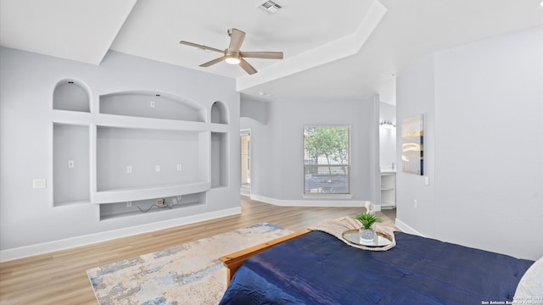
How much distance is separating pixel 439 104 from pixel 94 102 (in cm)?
501

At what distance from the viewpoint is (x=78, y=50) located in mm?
3377

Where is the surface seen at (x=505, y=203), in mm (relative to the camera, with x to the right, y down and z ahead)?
(2712, 596, 2934)

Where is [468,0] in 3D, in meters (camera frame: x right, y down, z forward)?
(1.77, -1.37, 2.27)

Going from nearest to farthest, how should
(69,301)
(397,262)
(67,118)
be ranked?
(397,262) → (69,301) → (67,118)

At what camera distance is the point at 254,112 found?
6684 mm

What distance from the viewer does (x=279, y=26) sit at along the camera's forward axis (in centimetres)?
328

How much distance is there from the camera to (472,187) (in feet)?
10.4

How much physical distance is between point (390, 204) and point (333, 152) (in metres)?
1.89

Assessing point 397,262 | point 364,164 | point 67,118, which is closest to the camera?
point 397,262

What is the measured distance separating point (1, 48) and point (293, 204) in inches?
230

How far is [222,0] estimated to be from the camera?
273cm

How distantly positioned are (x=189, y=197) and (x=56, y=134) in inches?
96.3

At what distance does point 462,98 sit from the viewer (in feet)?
10.7

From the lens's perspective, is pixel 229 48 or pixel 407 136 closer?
pixel 229 48

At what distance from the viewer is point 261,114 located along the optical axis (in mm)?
6836

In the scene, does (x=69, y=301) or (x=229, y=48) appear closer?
(x=69, y=301)

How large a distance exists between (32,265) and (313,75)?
4790 millimetres

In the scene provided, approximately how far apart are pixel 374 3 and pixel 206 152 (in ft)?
12.4

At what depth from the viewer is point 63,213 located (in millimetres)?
3590

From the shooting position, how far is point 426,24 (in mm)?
2707

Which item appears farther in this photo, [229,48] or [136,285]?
[229,48]

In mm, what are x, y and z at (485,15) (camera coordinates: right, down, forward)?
(2141, -1370, 2527)
